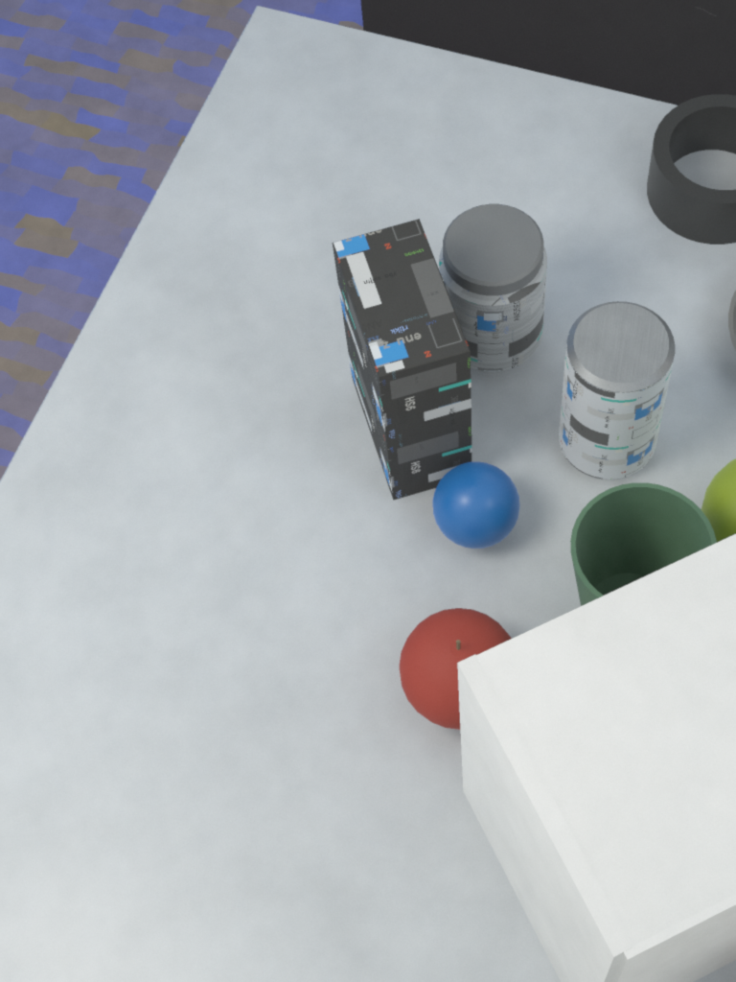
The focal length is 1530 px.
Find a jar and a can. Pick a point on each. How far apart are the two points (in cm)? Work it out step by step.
Jar: at (496, 283), depth ≈ 98.4 cm
Can: at (614, 388), depth ≈ 92.7 cm
Offset across the image ≈ 9.8 cm
Depth offset = 98.4 − 92.7 = 5.7 cm
Straight-line distance = √(offset across the image² + depth offset²) = √(9.8² + 5.7²) = 11.3 cm
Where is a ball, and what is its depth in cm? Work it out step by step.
Position in the image: (475, 504)
Opposite edges: (475, 461), (475, 548)
Size in pixels = 548 − 461 = 87 px
Physical size ≈ 5.5 cm
Distance = focal length × physical size ÷ size in pixels = 1530 × 5.5 ÷ 87 = 96.7 cm
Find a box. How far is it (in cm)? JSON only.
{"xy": [405, 355], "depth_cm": 90.0}
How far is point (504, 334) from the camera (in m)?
1.030
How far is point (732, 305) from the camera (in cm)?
105.2
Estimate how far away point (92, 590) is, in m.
1.021
